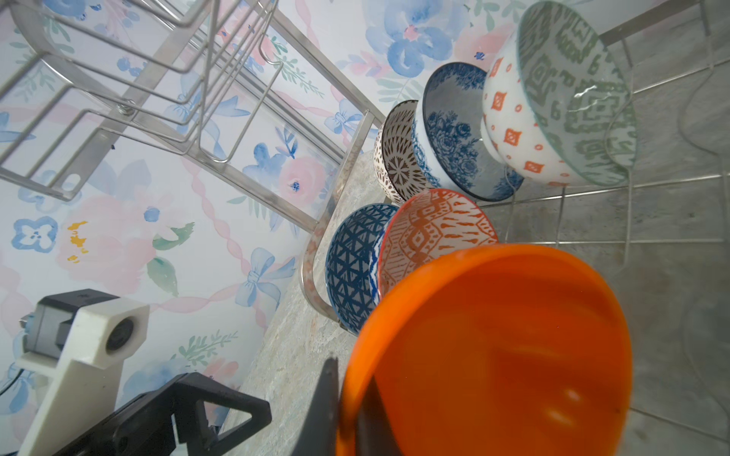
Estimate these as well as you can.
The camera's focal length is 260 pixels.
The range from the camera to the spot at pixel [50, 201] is 0.455 meters.
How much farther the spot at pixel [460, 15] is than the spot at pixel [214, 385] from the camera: 0.111 meters.
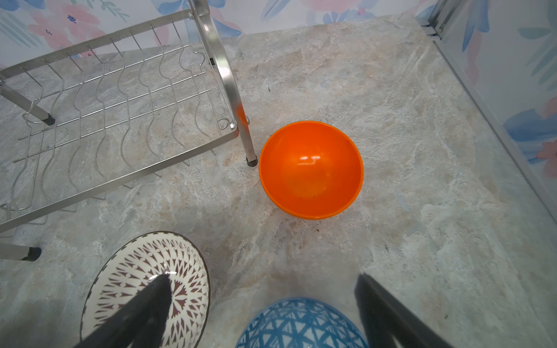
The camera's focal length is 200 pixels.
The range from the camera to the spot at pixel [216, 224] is 0.257 meters.
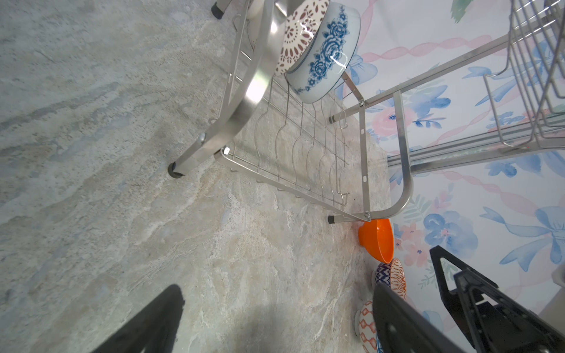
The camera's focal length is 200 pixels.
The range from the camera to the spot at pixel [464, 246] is 0.616 meters.
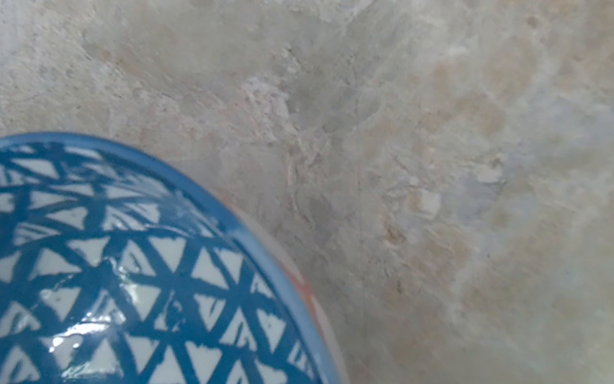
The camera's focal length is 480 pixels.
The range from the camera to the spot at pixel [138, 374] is 0.139 meters.
